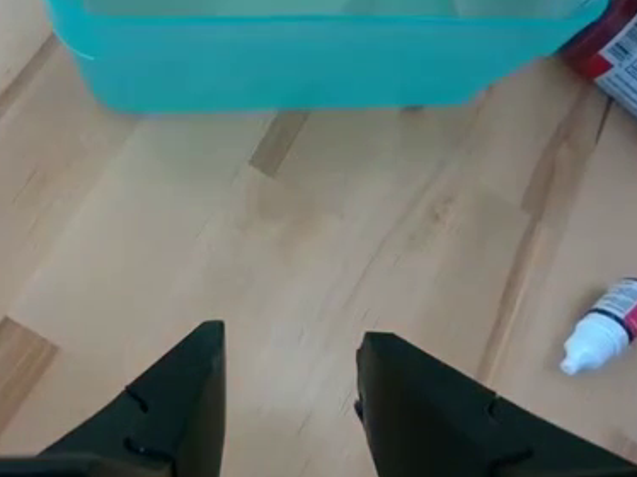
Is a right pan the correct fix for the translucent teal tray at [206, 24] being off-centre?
No
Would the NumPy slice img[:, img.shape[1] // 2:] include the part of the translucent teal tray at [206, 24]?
No
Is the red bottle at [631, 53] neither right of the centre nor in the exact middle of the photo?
No
